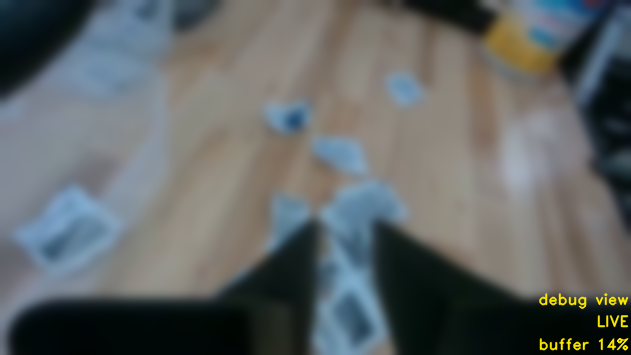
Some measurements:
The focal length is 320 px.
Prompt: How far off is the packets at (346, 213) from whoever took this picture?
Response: 26.3 cm.

